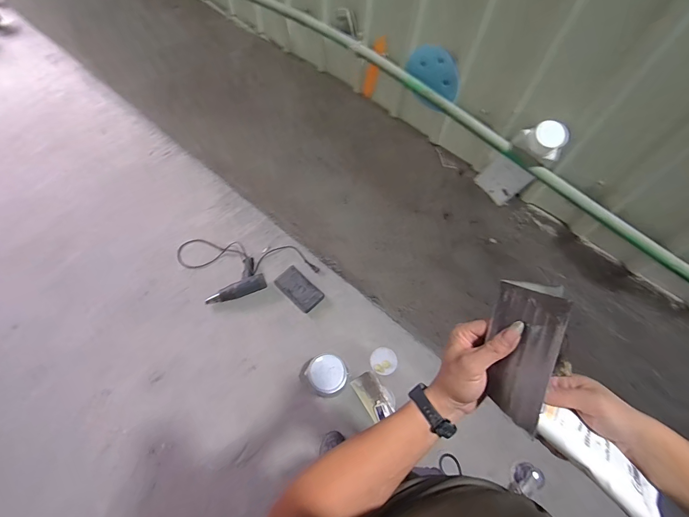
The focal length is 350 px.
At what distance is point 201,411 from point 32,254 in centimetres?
113.4

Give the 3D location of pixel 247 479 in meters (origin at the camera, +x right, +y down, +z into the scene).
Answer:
(-0.339, 0.773, 1.217)

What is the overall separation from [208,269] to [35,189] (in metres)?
1.063

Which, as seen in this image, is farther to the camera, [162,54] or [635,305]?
[162,54]

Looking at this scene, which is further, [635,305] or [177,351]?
[177,351]

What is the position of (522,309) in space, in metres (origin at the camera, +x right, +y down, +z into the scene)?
(0.190, 0.055, 0.372)

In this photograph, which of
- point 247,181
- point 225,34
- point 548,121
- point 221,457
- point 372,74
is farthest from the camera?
point 247,181

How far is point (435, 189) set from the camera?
2.818 ft

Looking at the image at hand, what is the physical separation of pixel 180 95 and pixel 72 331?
1096 mm

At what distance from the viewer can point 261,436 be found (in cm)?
129.2

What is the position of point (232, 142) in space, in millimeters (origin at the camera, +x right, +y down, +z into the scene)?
(-468, -486, 1458)

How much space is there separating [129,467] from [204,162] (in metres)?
1.446

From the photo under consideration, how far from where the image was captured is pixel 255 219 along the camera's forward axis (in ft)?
5.976

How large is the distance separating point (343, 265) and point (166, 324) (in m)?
0.800

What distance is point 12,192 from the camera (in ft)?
5.858

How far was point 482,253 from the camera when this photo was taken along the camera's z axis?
0.888 metres

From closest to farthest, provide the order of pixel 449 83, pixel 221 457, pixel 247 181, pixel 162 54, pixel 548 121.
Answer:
pixel 548 121
pixel 449 83
pixel 221 457
pixel 162 54
pixel 247 181

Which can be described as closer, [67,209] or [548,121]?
[548,121]

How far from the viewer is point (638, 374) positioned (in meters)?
0.811

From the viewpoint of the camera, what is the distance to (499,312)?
0.389 m

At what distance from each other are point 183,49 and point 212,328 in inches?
41.85

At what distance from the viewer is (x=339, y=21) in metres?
0.718

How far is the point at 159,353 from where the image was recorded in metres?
1.443
